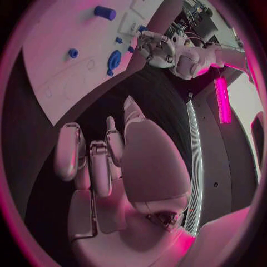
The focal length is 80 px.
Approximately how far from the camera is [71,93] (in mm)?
147

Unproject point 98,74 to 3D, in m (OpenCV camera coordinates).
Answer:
(-0.108, -0.155, 0.205)

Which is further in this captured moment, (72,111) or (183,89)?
(183,89)

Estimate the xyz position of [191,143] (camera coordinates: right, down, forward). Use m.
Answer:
(1.326, 0.172, 1.329)

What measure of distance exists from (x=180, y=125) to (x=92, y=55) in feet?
5.03

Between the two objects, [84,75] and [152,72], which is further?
[152,72]

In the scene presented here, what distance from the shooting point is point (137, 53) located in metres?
0.33

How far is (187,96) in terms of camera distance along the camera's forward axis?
2.16 meters

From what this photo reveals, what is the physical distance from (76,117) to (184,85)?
3.05 metres

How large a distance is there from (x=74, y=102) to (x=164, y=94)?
5.218 ft

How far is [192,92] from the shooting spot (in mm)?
2021

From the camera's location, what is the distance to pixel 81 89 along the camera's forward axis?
0.571 ft

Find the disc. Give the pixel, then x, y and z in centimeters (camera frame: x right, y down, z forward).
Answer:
(115, 59), at (-5.3, -19.7, 20.1)

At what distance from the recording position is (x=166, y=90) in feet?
4.96

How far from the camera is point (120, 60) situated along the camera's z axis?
0.717 feet

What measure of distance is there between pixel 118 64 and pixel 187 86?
2.94 m

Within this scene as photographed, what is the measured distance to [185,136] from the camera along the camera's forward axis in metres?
1.25

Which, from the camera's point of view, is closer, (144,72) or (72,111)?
(72,111)
